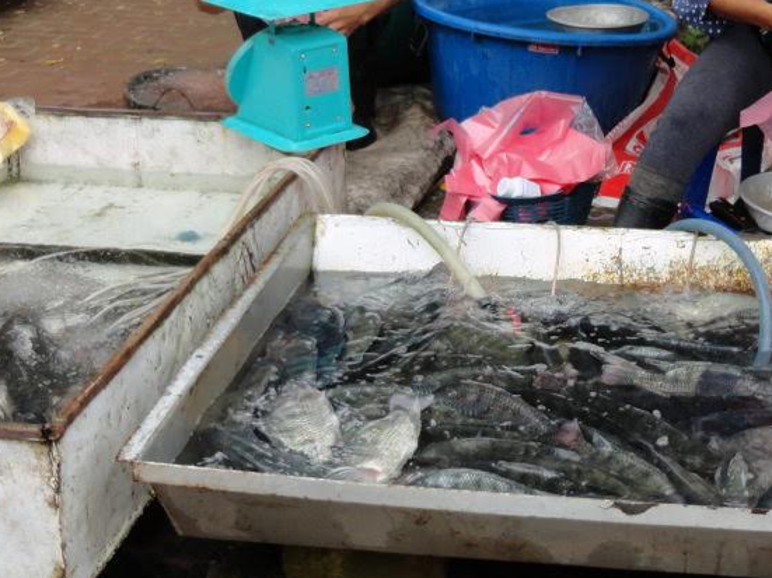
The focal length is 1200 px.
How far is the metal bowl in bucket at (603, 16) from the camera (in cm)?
389.5
